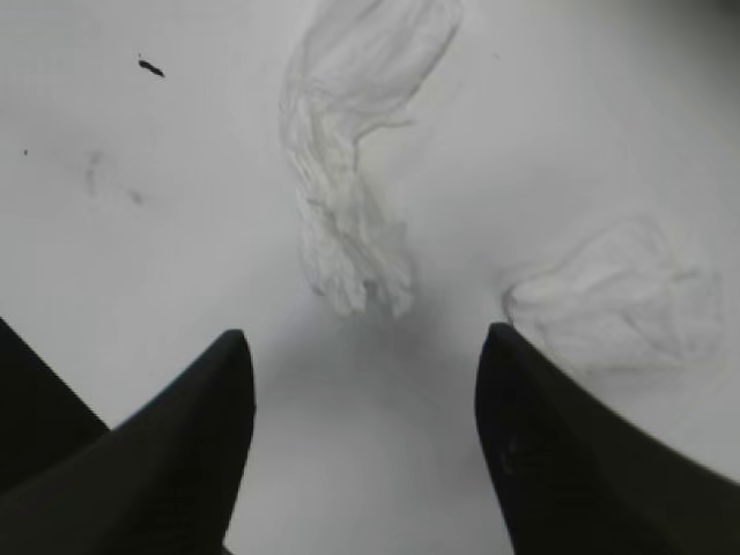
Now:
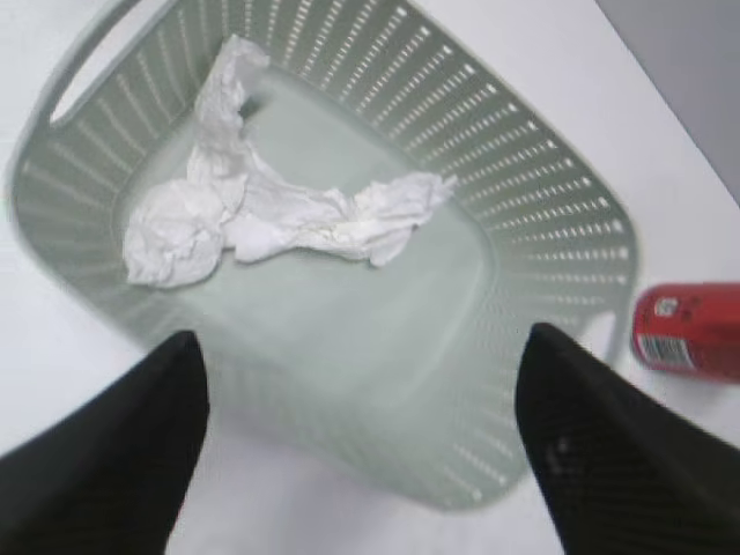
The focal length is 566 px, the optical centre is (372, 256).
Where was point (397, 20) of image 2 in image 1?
out of view
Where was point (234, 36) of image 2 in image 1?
out of view
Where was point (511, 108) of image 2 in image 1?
out of view
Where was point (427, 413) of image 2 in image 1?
out of view
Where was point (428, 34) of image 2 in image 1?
out of view
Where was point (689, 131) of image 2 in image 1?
out of view
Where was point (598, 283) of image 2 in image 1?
out of view
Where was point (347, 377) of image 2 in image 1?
out of view
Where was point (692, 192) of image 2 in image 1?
out of view
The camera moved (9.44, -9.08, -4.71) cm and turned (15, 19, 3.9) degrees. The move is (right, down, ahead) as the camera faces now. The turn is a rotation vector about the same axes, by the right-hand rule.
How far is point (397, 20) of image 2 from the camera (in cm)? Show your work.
Match in image 1: out of view, so can't triangulate
Depth ≈ 20.6 cm
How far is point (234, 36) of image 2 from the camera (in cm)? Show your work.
Match in image 1: out of view, so can't triangulate
Depth ≈ 22.4 cm
